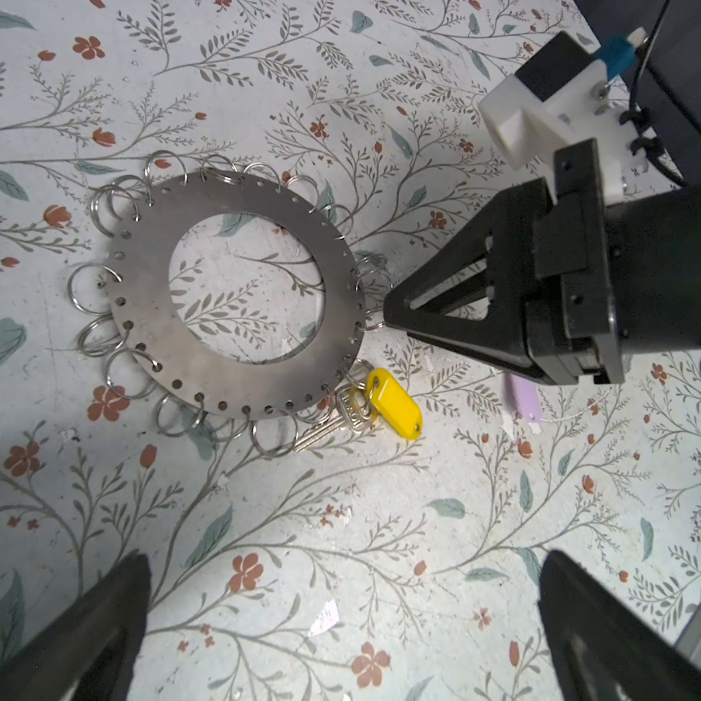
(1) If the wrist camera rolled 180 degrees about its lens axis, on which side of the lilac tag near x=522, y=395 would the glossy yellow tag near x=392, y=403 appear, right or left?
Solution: Right
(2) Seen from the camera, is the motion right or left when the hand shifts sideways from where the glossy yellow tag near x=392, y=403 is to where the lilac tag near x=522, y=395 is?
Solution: Right
